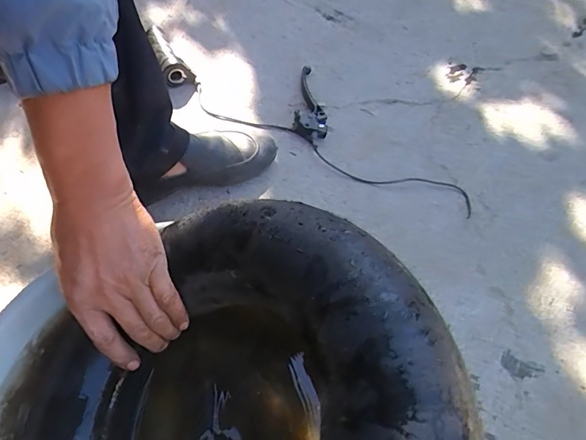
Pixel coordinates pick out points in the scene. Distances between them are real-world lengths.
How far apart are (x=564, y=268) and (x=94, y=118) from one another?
0.622 meters

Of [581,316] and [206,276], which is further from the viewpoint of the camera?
[581,316]

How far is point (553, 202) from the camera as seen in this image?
680 millimetres

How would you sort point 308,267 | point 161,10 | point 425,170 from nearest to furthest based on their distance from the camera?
point 308,267 → point 425,170 → point 161,10

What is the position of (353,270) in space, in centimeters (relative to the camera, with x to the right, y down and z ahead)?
(3.7, 3.1, 26.5)

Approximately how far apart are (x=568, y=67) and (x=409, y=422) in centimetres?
92.6

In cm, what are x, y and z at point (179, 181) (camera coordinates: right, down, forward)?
(-15.6, -5.2, 55.7)

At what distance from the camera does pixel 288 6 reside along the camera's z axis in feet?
2.842

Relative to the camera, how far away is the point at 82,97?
284mm

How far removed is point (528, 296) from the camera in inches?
22.69

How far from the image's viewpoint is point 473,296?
572mm

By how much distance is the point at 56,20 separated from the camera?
255 mm

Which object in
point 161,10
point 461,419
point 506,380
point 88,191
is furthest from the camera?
point 161,10

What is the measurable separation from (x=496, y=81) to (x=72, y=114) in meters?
0.788

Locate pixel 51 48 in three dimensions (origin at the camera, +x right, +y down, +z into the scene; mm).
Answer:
(-161, -114, 263)

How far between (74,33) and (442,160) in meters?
0.582

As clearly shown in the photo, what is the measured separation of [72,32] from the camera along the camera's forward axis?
26.3cm

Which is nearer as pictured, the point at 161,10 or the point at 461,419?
the point at 461,419

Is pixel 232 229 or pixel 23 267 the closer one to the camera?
pixel 232 229

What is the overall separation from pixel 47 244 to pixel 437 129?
64.2cm

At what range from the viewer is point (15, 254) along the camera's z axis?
1.730 feet

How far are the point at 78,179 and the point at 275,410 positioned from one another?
300mm

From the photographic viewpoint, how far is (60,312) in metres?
0.395
